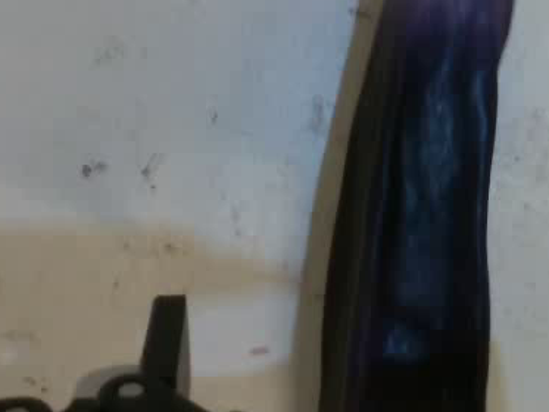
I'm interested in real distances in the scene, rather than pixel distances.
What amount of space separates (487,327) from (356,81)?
74mm

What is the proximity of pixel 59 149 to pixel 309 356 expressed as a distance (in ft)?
0.294

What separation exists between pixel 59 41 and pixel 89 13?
0.011 metres

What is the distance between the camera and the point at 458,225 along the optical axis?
22.0cm

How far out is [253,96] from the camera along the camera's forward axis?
0.244 m

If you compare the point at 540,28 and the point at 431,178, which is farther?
the point at 540,28

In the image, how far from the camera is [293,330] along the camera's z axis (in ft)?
0.816

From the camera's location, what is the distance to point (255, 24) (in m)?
0.244

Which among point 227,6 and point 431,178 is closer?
point 431,178

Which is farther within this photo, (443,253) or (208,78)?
(208,78)

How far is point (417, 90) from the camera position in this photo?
0.218 m

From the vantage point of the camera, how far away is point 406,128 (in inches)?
8.60

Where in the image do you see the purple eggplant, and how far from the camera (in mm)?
(430, 181), 219 mm

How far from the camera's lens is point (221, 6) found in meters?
0.243

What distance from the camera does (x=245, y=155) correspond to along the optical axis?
0.245 m

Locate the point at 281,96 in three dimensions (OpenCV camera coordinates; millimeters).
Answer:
(2, -30, 245)

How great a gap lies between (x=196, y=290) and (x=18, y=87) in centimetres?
7.4

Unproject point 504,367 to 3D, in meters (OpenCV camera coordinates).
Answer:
(0.063, 0.044, 0.255)
